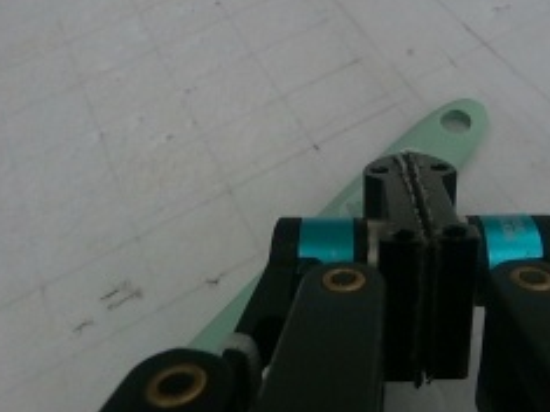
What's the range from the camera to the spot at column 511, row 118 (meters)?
Roughly 0.113 m from the viewpoint.

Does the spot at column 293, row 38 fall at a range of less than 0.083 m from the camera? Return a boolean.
False

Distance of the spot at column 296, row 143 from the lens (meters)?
Somewhere near 0.124 m.

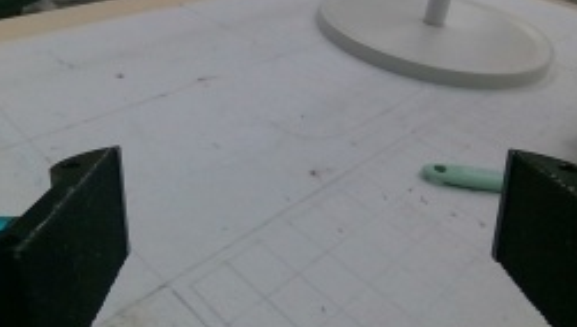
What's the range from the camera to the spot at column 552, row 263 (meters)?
Roughly 0.090 m from the viewpoint.

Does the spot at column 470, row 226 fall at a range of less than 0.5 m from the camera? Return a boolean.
True

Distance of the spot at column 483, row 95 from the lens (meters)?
Somewhere near 0.391 m.

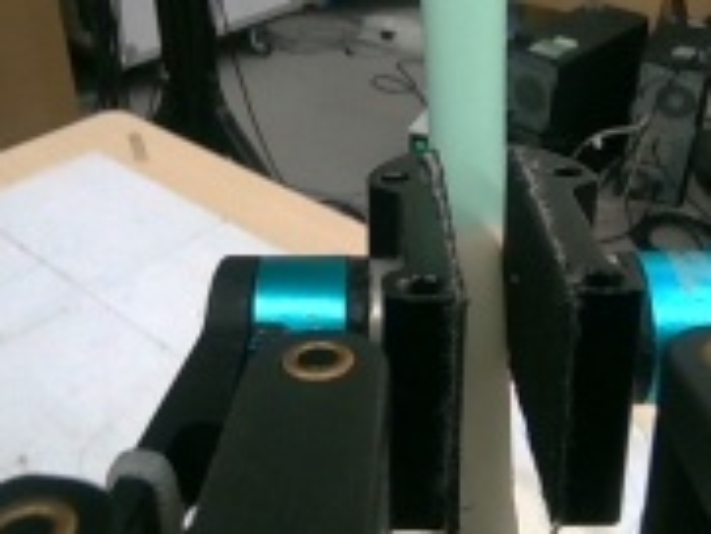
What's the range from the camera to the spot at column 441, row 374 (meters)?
Roughly 0.078 m from the viewpoint.

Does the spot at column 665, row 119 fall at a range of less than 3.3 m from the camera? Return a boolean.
True

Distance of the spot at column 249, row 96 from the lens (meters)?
Somewhere near 2.401 m.

